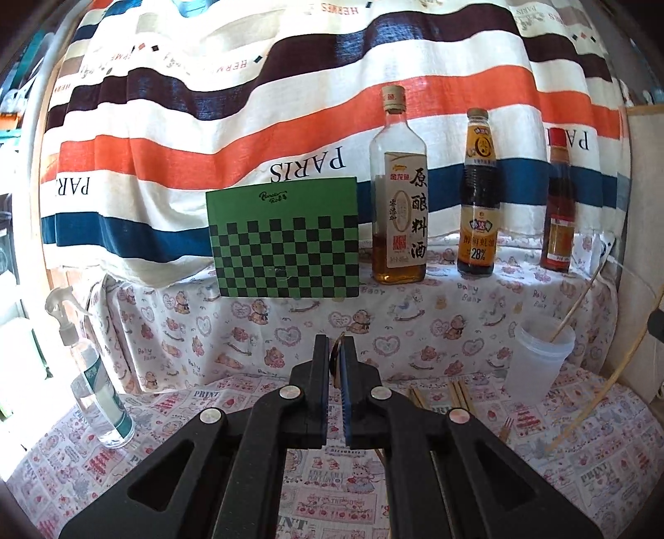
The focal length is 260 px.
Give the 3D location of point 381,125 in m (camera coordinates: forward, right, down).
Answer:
(0.297, 0.068, -0.206)

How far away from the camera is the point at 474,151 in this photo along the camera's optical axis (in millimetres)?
274

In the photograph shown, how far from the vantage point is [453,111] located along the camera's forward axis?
0.279m

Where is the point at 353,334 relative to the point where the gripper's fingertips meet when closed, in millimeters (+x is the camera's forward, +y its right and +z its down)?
(194, 30, 40)

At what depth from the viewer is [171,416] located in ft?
0.900

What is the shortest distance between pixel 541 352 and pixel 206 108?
1.968 ft

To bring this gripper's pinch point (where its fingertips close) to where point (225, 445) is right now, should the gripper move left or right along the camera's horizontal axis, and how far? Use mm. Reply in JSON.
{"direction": "left", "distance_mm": 29}

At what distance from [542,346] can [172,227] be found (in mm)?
515

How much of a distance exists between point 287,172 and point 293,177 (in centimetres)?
1.6

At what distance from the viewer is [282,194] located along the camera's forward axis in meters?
0.251

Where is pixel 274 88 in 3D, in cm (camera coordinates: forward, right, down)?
(26.1, -7.4, -24.8)

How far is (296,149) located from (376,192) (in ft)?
0.507

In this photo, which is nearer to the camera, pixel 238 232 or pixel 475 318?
pixel 238 232

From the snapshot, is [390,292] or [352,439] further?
[390,292]

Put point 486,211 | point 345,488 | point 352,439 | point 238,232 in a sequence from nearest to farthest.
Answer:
point 352,439
point 345,488
point 238,232
point 486,211

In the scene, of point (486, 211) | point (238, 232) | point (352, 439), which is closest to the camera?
point (352, 439)

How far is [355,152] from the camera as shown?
32.5cm

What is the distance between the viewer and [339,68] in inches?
11.35

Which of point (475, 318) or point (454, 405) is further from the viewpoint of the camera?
point (475, 318)

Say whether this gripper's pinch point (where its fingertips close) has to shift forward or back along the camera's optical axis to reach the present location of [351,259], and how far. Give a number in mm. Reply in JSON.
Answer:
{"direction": "forward", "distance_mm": 139}

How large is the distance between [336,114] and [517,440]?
1.642 ft

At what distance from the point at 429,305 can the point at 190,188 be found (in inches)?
14.87

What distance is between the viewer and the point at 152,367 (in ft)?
1.229

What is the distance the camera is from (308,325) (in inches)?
12.81

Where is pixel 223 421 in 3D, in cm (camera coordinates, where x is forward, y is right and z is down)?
(6.1, -3.1, 4.2)

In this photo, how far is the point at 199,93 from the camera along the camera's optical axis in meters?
0.308

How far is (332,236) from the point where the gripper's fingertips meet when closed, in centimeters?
15.3
